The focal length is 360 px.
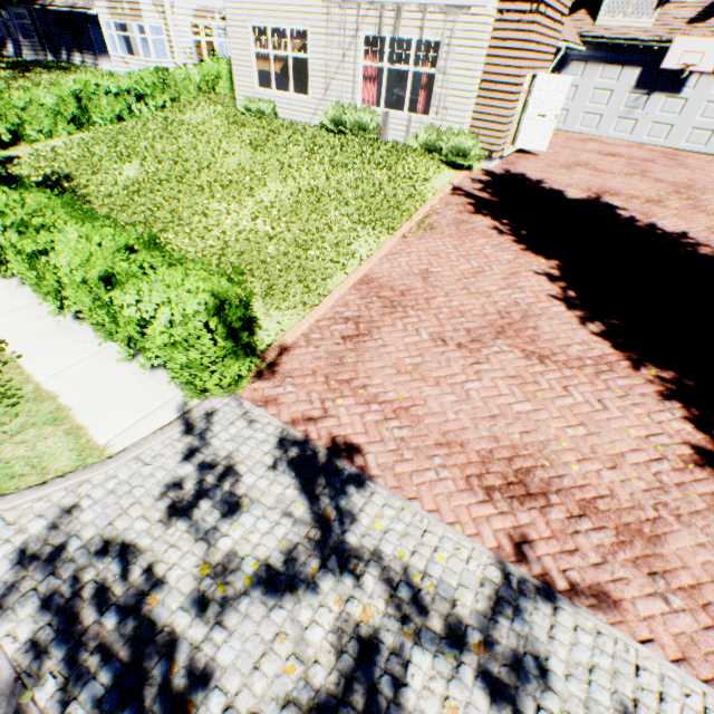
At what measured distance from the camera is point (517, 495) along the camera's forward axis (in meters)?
4.36

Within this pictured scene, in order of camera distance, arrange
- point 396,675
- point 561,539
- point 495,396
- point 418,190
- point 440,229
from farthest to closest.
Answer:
point 418,190, point 440,229, point 495,396, point 561,539, point 396,675

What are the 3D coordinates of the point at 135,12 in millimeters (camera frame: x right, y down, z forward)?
(-11631, -18076, 18750)

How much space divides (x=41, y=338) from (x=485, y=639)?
7.43m

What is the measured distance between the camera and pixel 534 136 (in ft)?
43.2

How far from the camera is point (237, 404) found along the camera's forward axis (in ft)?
17.1

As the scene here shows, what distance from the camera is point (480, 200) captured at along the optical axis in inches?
399

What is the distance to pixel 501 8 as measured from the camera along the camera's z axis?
9859 millimetres

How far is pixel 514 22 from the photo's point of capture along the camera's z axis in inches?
388

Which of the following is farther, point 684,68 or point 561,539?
point 684,68

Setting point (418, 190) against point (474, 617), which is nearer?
point (474, 617)

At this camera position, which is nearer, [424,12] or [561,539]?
[561,539]

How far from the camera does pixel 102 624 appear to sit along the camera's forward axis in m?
3.18

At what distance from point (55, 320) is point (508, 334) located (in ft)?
26.0

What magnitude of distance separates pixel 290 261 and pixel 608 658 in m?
7.63

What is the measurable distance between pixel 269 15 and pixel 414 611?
17832 mm

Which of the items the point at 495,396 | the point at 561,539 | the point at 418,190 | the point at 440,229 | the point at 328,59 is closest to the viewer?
the point at 561,539

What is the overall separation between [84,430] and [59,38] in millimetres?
35715

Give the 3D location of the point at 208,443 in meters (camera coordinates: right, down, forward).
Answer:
(-1.93, 1.12, 4.63)

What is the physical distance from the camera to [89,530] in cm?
375

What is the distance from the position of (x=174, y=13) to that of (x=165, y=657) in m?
27.9

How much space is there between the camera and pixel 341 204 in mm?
9766

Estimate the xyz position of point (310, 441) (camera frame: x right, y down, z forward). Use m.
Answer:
(-0.62, 1.14, 4.81)
